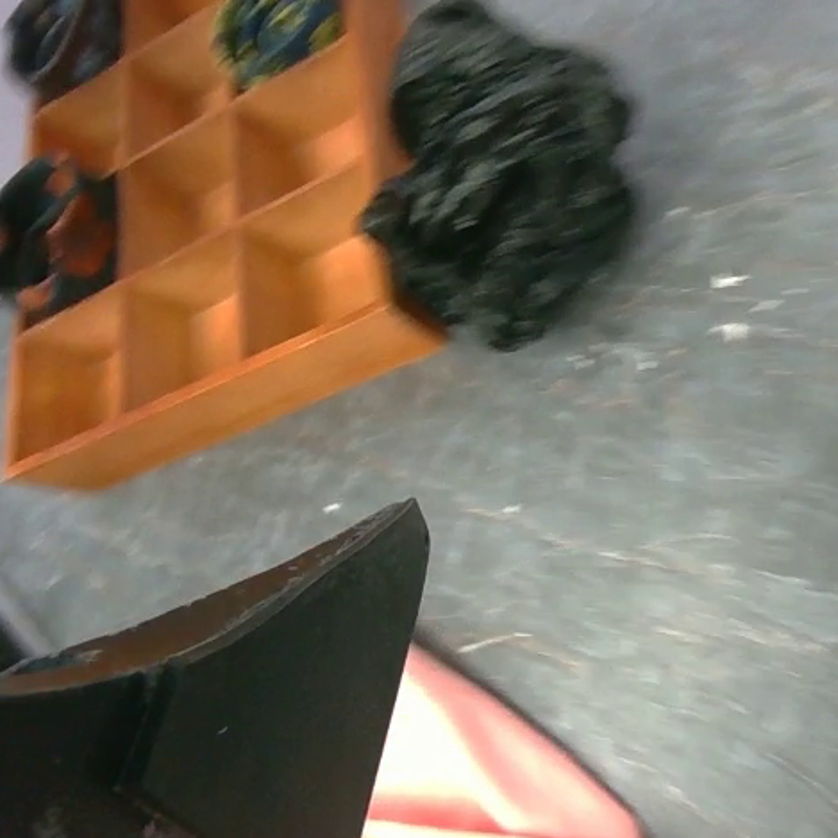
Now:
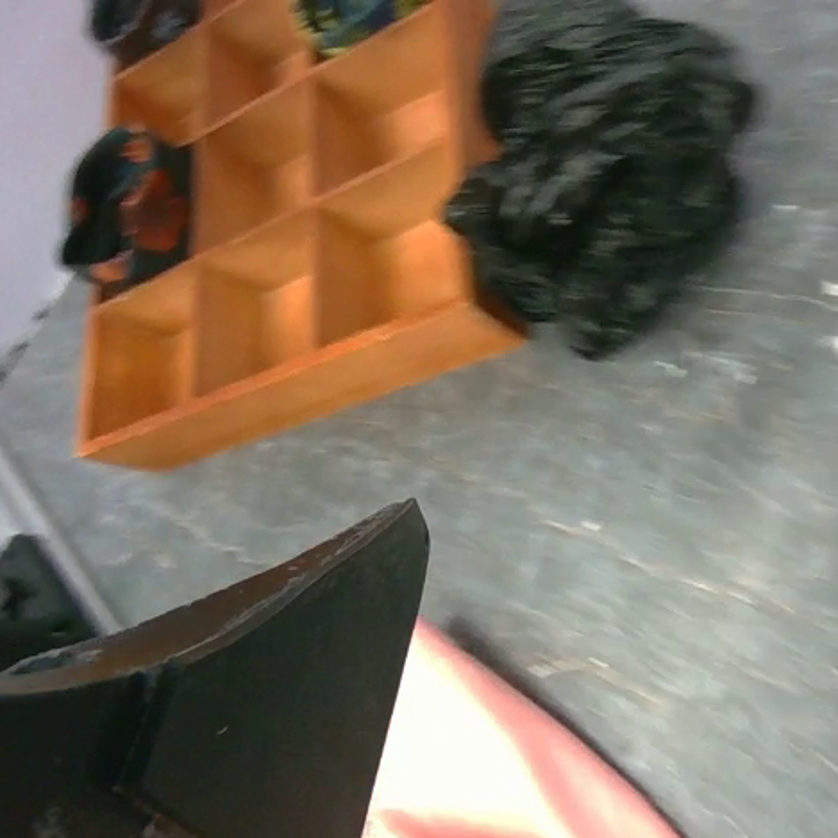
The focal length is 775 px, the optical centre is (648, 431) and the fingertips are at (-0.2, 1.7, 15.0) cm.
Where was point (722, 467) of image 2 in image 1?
[629, 446]
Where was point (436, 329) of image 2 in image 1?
[358, 334]
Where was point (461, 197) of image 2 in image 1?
[375, 207]
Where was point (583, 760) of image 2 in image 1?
[509, 724]
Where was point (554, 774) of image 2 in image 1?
[483, 740]
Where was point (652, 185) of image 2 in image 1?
[545, 188]
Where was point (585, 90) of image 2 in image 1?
[479, 105]
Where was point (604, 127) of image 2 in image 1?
[499, 138]
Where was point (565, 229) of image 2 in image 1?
[470, 232]
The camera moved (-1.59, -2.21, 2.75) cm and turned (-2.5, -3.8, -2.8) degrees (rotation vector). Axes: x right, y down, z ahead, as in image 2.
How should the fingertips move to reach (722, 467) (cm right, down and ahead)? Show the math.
Same point in image 1: (629, 446)
Lens distortion: small
With the camera's turn undone = (629, 446) rotated by (2.5, 3.8, 2.8) degrees = (681, 412)
Shift in y = 412 − 467 = -55 px
Pixels from centre = 412 − 431 = -19 px
Depth = (focal length × move down − pixels from centre × move ahead) / shift = (775 × (-2.21) − (-19) × 2.75) / (-55) = (-1712.75 − (-52.25)) / (-55) = -1660.5 / (-55) = 30.2 cm
Right of the camera = (x − centre x) × depth / focal length = (722 − 648) × 30.2 / 775 = 2.9 cm
Down from the camera = (y − centre y) × depth / focal length = (467 − 431) × 30.2 / 775 = 1.4 cm
From the fingertips = (right, down, depth) − fingertips = (2.9, 1.4, 30.2) − (-0.2, 1.7, 15.0) = (3.1, -0.3, 15.2) cm
Would closing now pinch that exact spot? no
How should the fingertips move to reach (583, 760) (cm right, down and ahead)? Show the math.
Same point in image 1: (509, 724)
Lens distortion: small
With the camera's turn undone = (509, 724) rotated by (2.5, 3.8, 2.8) degrees = (550, 678)
Shift in y = 678 − 760 = -82 px
Pixels from centre = 678 − 431 = 247 px
Depth = (focal length × move down − pixels from centre × move ahead) / shift = (775 × (-2.21) − 247 × 2.75) / (-82) = (-1712.75 − 679.25) / (-82) = -2392 / (-82) = 29.2 cm
Right of the camera = (x − centre x) × depth / focal length = (583 − 648) × 29.2 / 775 = -2.4 cm
Down from the camera = (y − centre y) × depth / focal length = (760 − 431) × 29.2 / 775 = 12.4 cm
From the fingertips = (right, down, depth) − fingertips = (-2.4, 12.4, 29.2) − (-0.2, 1.7, 15.0) = (-2.2, 10.7, 14.2) cm
Would closing now pinch that exact spot? no
